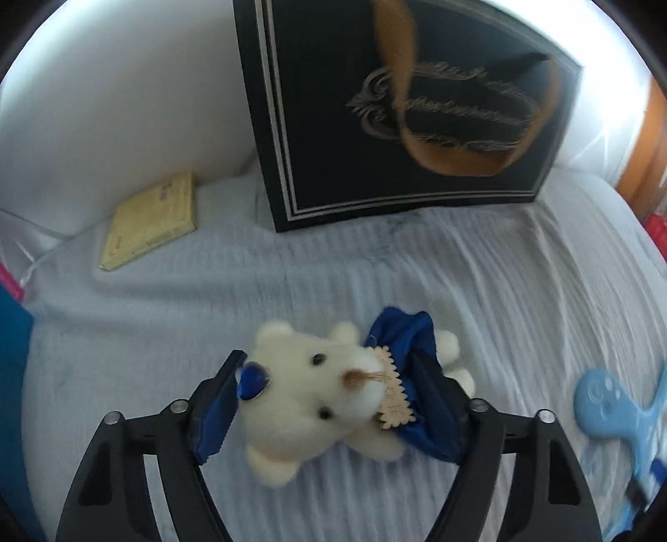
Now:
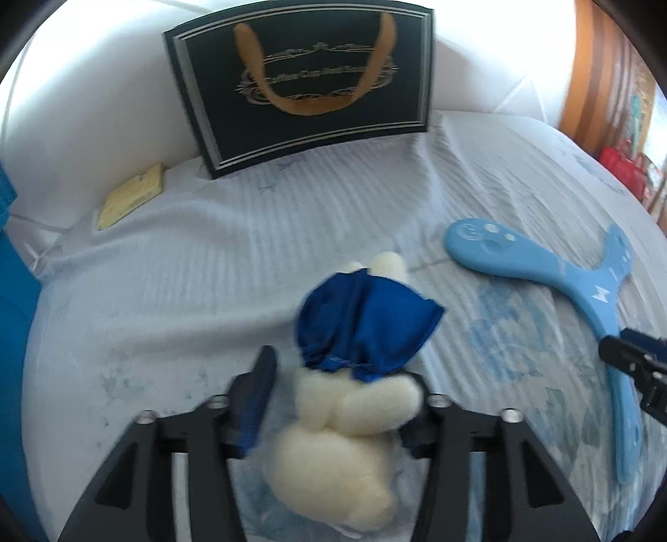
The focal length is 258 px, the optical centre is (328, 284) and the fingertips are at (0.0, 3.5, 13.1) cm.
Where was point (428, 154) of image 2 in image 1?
[548, 250]
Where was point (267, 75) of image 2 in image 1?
[410, 94]
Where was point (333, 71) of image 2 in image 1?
[480, 113]
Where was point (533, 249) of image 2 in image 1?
[627, 406]
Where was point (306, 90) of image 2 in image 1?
[442, 131]
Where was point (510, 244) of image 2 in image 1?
[617, 404]
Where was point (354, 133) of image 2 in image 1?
[474, 197]
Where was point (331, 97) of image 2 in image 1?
[474, 153]
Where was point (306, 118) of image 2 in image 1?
[440, 176]
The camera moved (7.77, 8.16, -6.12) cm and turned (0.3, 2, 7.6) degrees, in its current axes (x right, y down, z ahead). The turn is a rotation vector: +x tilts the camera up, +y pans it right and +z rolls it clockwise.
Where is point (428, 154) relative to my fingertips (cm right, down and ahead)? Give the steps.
Match in image 1: (548, 250)
Lens distortion: too large to triangulate
Estimated depth ≈ 23.5 cm
Right of the camera ≈ 10.6 cm
Down from the camera ≈ -13.9 cm
Offset = (right, down, depth) − fingertips = (10.6, -13.9, 23.5) − (0.0, 3.5, 13.1) = (10.6, -17.4, 10.4) cm
Between the fingers? no
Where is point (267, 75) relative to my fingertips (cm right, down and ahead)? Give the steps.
Match in image 1: (410, 94)
Lens distortion: too large to triangulate
Estimated depth ≈ 17.1 cm
Right of the camera ≈ -5.5 cm
Down from the camera ≈ -18.9 cm
Offset = (right, down, depth) − fingertips = (-5.5, -18.9, 17.1) − (0.0, 3.5, 13.1) = (-5.5, -22.4, 4.0) cm
Between the fingers? no
